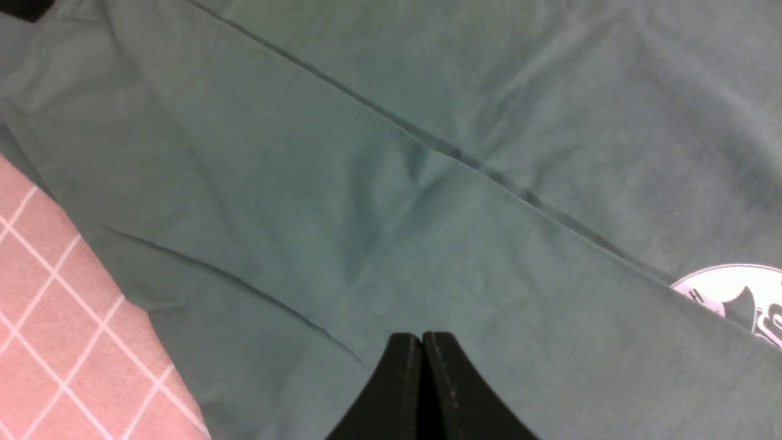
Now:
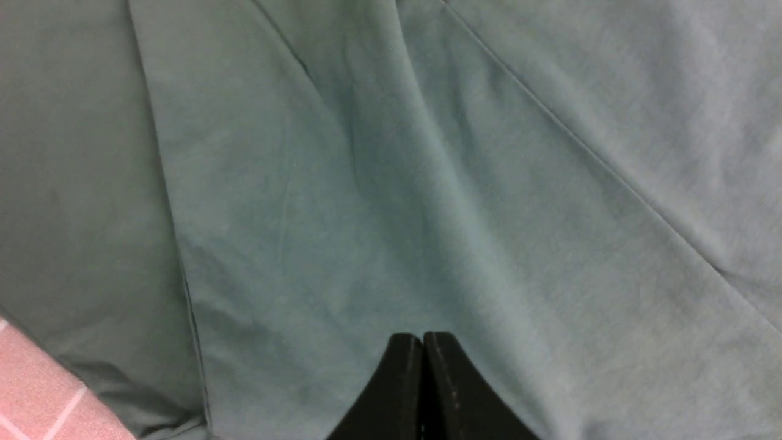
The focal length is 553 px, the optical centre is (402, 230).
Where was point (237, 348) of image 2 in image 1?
hidden
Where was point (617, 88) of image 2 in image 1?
out of view
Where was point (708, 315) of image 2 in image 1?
out of view
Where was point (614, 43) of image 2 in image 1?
out of view
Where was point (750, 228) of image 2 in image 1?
out of view
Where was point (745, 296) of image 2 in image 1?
out of view
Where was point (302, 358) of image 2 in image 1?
hidden
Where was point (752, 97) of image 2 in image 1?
out of view
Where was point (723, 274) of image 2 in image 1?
out of view
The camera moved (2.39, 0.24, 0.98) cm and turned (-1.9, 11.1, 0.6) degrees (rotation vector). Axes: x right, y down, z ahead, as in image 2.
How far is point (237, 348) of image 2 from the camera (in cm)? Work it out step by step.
Match in image 1: hidden, so can't triangulate
Depth ≈ 23.5 cm
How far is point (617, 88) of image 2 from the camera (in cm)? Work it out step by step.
Match in image 1: out of view, so can't triangulate
Depth ≈ 23.8 cm
